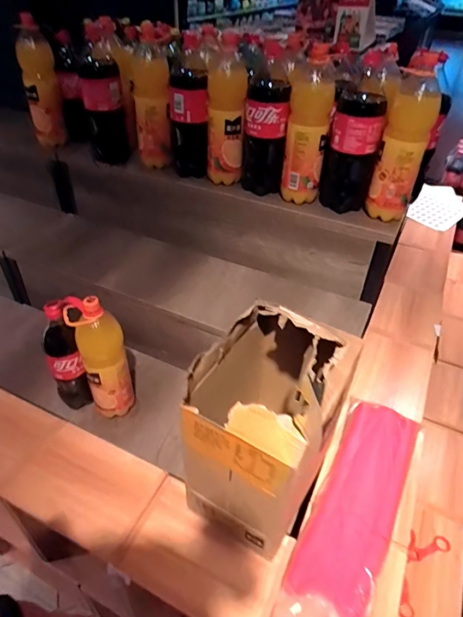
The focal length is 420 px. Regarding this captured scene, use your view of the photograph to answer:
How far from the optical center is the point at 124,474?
929mm

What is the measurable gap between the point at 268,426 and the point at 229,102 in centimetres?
78.9

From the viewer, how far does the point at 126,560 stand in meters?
0.799

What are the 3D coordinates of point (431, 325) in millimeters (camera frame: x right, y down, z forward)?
(628, 54, 1313)

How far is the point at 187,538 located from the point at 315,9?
1.308 m

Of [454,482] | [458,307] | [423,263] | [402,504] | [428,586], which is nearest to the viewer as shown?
[402,504]

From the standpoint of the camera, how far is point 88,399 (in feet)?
3.385

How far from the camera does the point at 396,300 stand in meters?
1.398

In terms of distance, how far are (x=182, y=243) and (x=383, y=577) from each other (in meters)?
0.930

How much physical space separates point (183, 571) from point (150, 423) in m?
0.329

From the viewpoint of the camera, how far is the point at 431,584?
1.028 metres

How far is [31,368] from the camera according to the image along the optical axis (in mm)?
1140

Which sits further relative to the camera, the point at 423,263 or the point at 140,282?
the point at 423,263

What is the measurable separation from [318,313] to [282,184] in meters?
0.340

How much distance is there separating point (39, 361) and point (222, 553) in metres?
0.677

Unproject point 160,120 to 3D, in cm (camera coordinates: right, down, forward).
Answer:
(-19.0, -50.6, 112.2)

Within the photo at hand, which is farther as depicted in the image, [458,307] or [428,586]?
[458,307]

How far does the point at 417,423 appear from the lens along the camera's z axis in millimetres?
1008

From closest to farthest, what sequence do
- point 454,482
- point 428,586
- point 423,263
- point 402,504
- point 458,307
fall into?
point 402,504, point 428,586, point 454,482, point 423,263, point 458,307

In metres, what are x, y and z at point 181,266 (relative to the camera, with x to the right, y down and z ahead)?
(-0.138, -0.117, 1.153)

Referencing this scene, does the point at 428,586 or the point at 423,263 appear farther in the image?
the point at 423,263

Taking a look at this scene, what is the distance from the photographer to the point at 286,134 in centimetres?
94.8

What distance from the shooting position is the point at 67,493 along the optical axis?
0.894m
